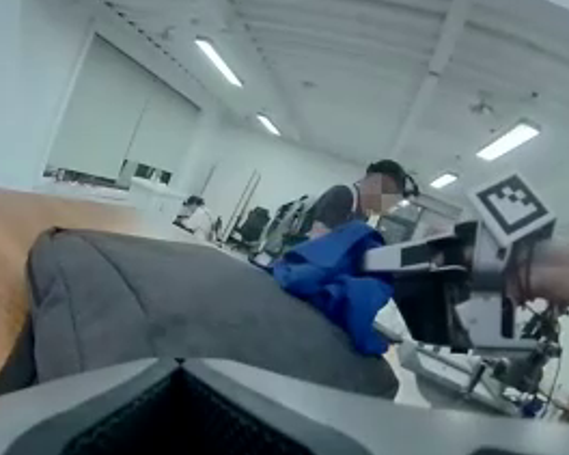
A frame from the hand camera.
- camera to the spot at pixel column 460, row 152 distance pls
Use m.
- 4.598 meters
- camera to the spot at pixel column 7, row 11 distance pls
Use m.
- 2.098 meters
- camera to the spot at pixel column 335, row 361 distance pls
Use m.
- 0.267 meters
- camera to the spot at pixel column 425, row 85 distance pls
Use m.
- 2.879 meters
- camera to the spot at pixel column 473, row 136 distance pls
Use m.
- 3.957 meters
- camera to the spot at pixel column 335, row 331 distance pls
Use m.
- 0.307 meters
